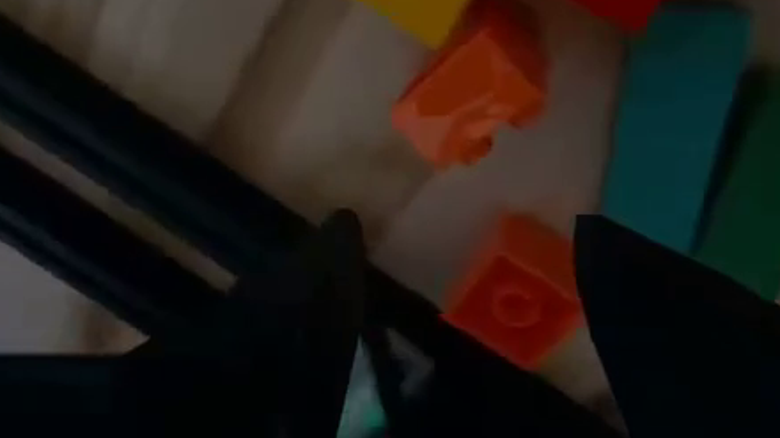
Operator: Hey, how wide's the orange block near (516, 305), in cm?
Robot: 3 centimeters.
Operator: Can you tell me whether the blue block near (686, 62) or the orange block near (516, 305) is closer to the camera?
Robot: The blue block.
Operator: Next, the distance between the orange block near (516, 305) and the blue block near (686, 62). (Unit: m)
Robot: 0.08 meters.
